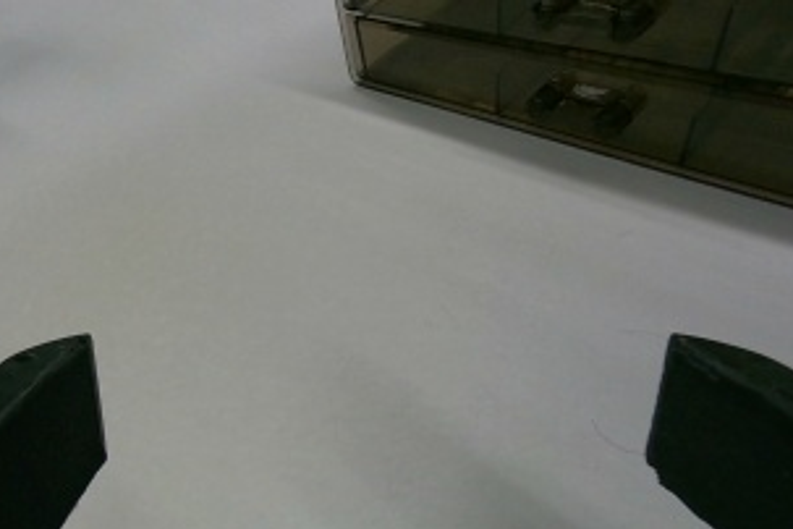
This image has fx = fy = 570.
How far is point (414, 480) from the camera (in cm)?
15.0
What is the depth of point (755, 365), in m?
0.07
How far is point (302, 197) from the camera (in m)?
0.24
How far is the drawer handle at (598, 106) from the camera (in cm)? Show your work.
Real span ≈ 3.5 cm
Edges: (534, 94), (637, 114)
Apparent span = sqrt((637 - 534)^2 + (114 - 94)^2) = 105 px
Distance from the camera = focal length * real span / apparent span = 570 * 3.5 / 105 = 19.0 cm
